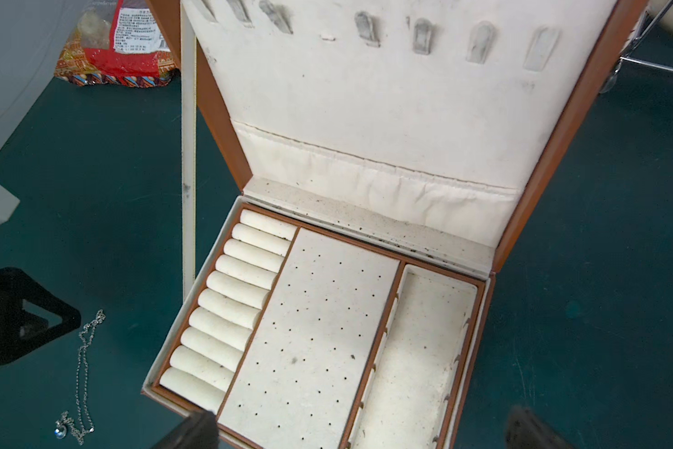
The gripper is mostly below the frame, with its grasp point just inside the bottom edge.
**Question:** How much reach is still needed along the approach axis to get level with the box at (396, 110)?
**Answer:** Approximately 147mm.

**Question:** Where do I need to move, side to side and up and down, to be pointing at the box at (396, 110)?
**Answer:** 23mm right, 78mm up.

